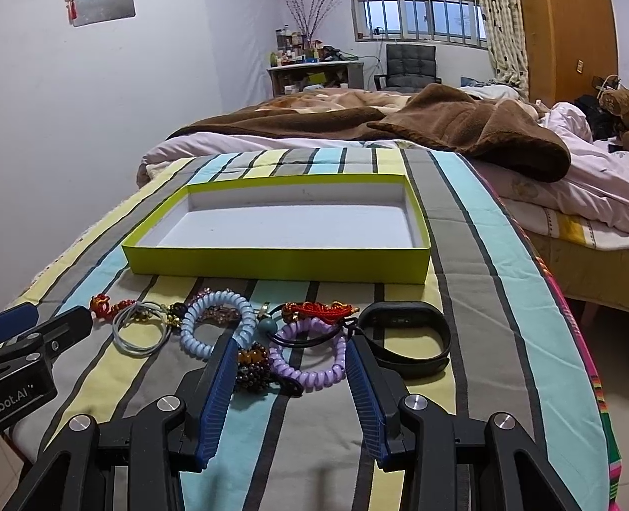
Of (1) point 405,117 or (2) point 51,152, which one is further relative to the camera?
(2) point 51,152

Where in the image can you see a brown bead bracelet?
(252,367)

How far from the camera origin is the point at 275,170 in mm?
469

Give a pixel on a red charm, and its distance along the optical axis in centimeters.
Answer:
(319,312), 19.2 centimeters

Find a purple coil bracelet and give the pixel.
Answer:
[309, 364]

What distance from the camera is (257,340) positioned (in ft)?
0.642

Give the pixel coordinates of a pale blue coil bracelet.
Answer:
[219,324]

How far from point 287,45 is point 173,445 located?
3.074m

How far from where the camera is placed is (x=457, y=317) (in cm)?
20.1

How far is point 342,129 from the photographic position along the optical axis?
33.65 inches

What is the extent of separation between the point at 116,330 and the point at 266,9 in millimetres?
2941

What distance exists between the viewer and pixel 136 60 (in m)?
1.166

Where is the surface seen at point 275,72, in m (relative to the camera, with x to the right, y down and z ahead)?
(-0.311, -1.619, 2.359)

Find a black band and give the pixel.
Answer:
(406,337)

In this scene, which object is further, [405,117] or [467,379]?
[405,117]

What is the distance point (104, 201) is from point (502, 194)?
5.145 ft

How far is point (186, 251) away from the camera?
0.818 feet

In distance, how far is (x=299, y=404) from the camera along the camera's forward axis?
0.158m

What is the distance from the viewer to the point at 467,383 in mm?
157

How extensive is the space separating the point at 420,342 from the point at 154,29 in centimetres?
190.8

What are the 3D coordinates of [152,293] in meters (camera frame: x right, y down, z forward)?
(-0.147, 0.034, 0.250)

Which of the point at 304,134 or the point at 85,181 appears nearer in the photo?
the point at 304,134

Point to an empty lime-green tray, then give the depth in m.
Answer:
(277, 262), 0.240 m
